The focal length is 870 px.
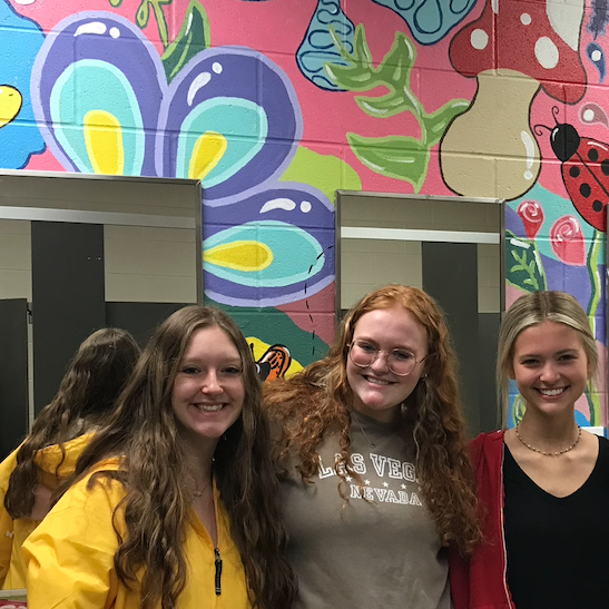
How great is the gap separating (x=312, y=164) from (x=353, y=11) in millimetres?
406

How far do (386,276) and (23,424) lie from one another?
93cm

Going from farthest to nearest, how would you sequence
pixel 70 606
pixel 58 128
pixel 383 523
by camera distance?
pixel 58 128, pixel 383 523, pixel 70 606

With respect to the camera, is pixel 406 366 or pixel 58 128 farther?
pixel 58 128

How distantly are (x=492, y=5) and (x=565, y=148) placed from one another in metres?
0.42

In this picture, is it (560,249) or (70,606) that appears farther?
(560,249)

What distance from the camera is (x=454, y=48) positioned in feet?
7.57

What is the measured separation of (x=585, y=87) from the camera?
7.85ft

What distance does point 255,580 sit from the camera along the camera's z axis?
1.44 meters

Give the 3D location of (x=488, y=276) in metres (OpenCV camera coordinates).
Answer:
(0.48, -0.07, 2.28)

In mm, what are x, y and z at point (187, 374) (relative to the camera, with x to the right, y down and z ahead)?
(-195, 118, 1472)

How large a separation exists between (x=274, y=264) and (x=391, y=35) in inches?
26.4

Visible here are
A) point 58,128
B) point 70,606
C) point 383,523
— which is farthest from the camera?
point 58,128

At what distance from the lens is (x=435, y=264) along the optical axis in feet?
7.40

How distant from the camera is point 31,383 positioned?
6.49 ft

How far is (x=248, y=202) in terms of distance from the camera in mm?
2144

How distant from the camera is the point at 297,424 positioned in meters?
1.61

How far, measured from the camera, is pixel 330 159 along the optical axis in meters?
2.20

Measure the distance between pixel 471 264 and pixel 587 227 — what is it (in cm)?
37

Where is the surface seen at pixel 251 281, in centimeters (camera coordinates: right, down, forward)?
(-13, -6, 213)

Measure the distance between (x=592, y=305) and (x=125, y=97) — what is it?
133cm

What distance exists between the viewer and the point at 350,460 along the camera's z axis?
1.55 m

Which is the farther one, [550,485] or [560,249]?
[560,249]
